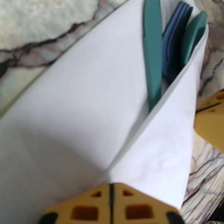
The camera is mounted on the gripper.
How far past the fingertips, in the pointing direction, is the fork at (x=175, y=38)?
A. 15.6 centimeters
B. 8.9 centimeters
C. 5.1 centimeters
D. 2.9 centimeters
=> C
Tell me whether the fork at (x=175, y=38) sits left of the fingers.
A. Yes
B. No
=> B
